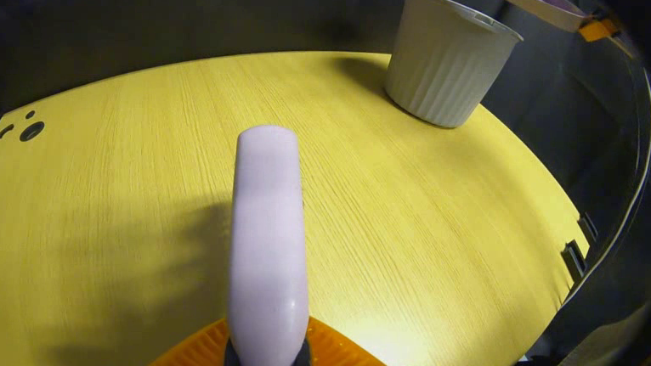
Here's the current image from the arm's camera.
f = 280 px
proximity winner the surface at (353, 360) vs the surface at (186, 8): The surface at (353, 360).
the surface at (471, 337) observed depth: 0.225m.
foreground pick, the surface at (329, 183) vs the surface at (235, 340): The surface at (235, 340).
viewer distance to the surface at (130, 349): 0.137m.
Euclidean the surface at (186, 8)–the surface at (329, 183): 0.371m.
